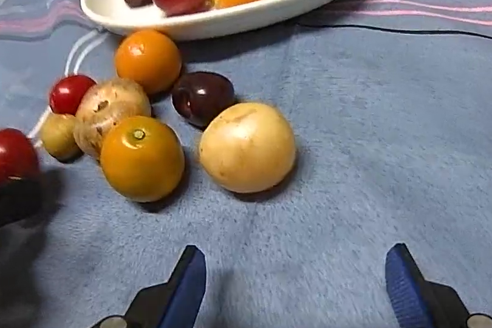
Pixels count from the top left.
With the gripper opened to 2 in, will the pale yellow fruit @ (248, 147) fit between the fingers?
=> yes
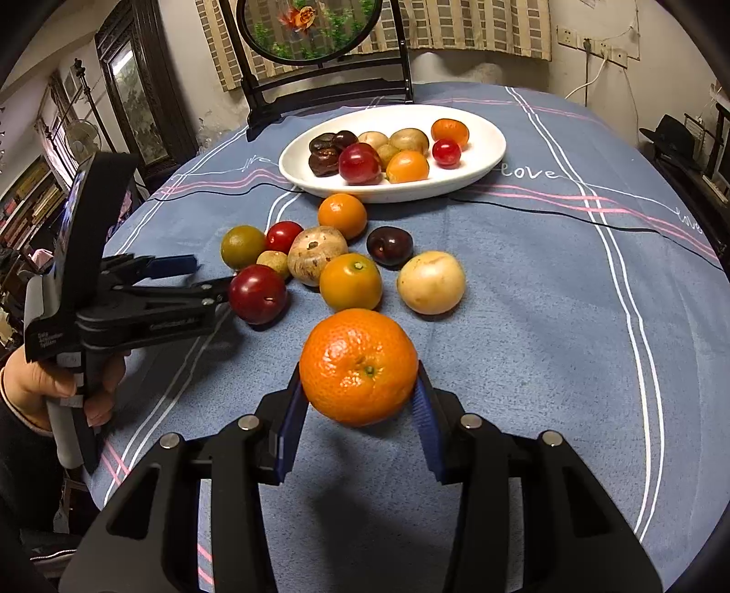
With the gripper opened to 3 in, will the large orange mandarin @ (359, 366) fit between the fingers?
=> yes
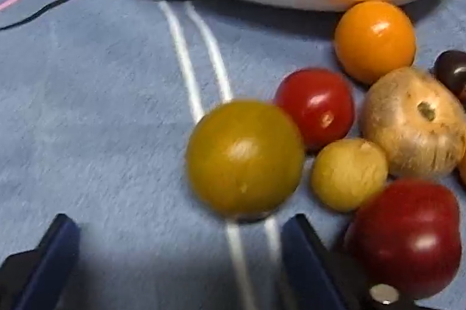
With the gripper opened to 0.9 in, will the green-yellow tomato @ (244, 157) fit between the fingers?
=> no
